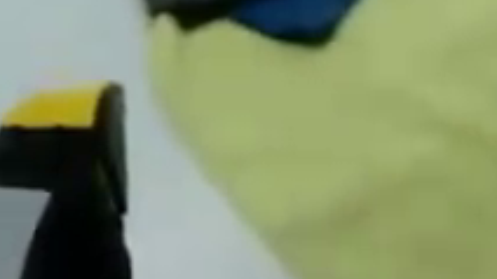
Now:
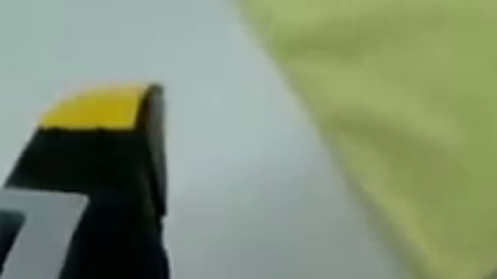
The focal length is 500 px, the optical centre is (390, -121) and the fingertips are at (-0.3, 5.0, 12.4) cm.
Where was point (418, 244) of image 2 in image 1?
out of view
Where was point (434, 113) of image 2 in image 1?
[429, 276]
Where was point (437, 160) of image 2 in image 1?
out of view
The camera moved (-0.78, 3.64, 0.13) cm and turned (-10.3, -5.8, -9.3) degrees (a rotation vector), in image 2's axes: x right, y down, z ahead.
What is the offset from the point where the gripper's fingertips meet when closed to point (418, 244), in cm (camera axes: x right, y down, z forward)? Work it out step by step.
Same point in image 1: out of view, so can't triangulate
Depth ~ 12.6 cm
Right of the camera ~ 0.9 cm
Down from the camera ~ 11.5 cm
Offset = (right, down, depth) - fingertips = (0.9, 11.5, 12.6) - (-0.3, 5.0, 12.4) = (1.2, 6.5, 0.2) cm
Between the fingers? no
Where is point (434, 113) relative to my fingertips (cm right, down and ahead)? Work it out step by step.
Same point in image 1: (429, 276)
Lens distortion: too large to triangulate
Depth ~ 16.2 cm
Right of the camera ~ 1.6 cm
Down from the camera ~ 8.3 cm
Offset = (right, down, depth) - fingertips = (1.6, 8.3, 16.2) - (-0.3, 5.0, 12.4) = (1.9, 3.3, 3.8) cm
Between the fingers? no
